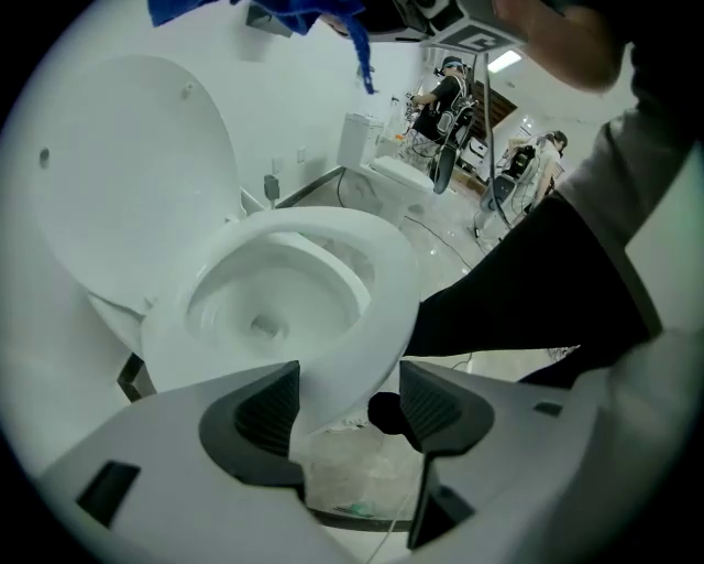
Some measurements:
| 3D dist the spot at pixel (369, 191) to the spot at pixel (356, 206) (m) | 0.15 |
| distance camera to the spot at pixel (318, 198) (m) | 1.27 |
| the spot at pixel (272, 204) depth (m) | 0.69 |
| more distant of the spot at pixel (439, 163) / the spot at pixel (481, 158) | spot at pixel (481, 158) |
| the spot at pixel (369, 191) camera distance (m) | 1.11 |
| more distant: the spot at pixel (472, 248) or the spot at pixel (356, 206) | spot at pixel (472, 248) |
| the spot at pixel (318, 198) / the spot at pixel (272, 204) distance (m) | 0.67 |
